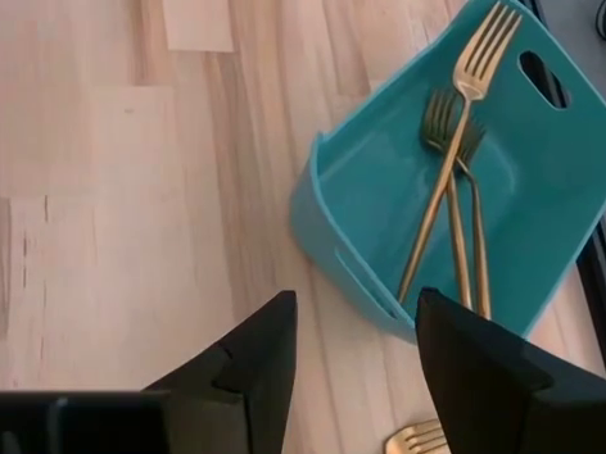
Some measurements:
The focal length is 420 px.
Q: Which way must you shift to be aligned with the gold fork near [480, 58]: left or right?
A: right
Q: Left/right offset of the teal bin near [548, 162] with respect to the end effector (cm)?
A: right by 15.4 centimeters
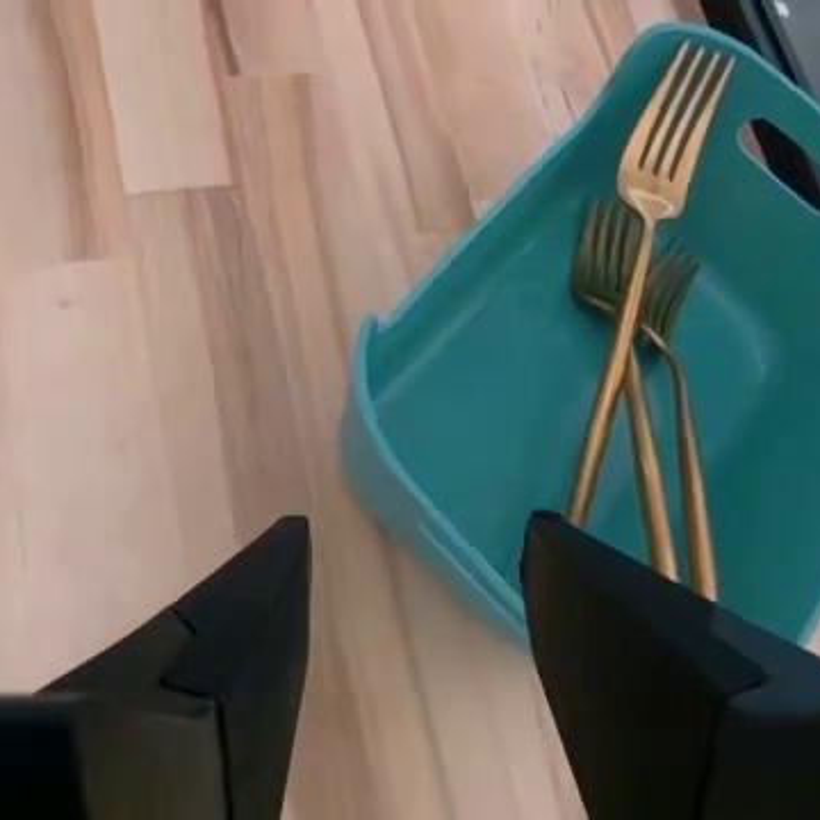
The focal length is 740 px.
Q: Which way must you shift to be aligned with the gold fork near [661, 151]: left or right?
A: right
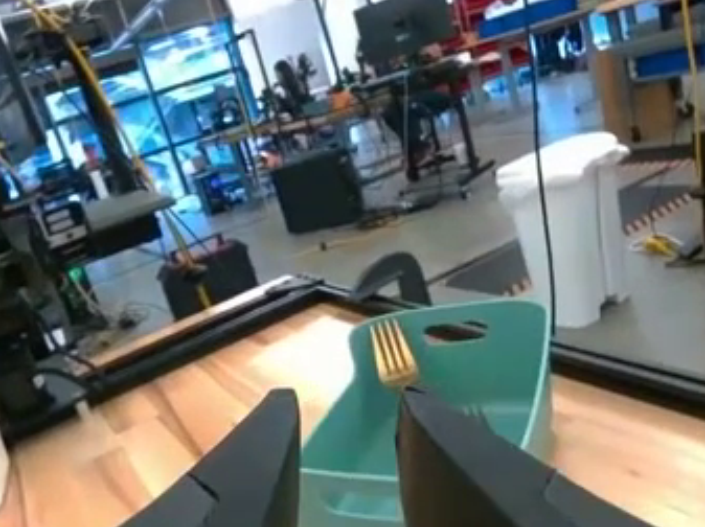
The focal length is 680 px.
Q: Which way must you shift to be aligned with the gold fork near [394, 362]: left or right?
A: right
